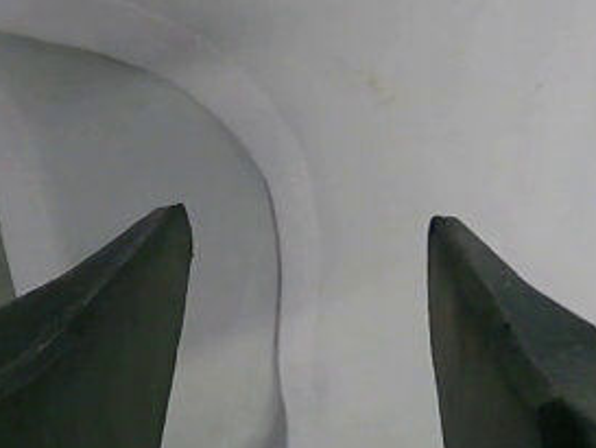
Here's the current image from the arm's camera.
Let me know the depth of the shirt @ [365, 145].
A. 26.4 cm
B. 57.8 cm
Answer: A.
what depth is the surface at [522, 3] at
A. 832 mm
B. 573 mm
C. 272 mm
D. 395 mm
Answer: C.
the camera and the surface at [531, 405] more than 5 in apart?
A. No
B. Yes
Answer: A.
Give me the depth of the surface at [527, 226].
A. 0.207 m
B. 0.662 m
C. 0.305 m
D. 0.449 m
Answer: C.
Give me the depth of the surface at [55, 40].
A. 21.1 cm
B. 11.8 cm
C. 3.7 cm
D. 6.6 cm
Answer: A.
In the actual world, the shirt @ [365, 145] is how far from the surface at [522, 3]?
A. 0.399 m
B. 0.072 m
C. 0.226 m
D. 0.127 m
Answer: B.
